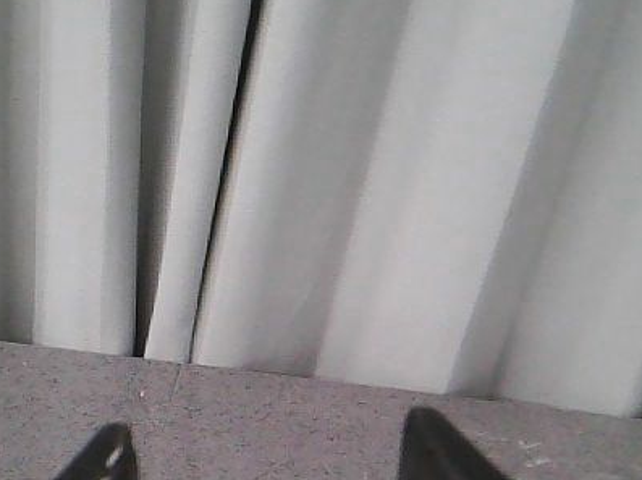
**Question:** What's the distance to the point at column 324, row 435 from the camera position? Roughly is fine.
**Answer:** 65 cm or so.

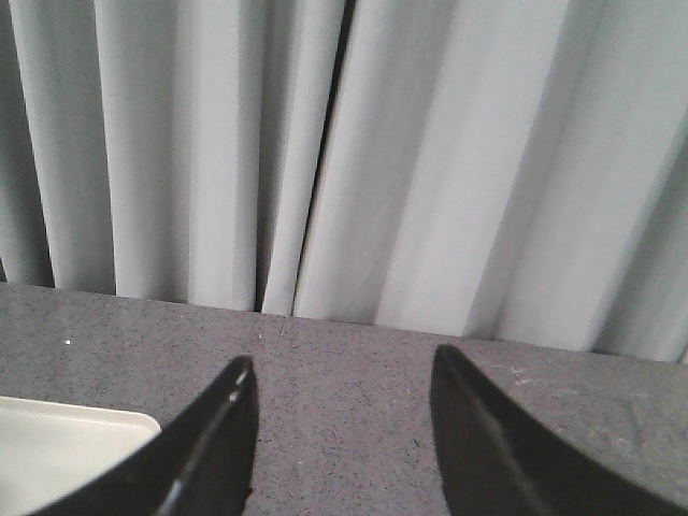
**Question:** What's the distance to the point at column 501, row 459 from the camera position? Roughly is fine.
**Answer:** 7 cm or so.

